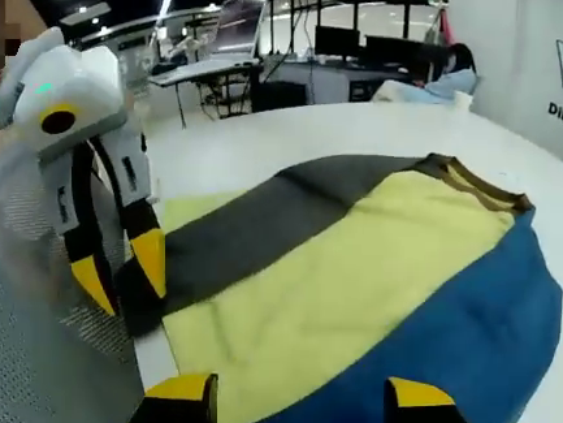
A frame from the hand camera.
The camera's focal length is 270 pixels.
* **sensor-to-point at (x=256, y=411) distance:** 0.122 meters.
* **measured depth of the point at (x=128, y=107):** 0.158 meters.
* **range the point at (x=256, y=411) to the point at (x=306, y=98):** 2.685 meters.
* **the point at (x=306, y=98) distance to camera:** 2.505 meters.
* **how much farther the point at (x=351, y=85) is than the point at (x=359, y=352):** 1.886 meters.
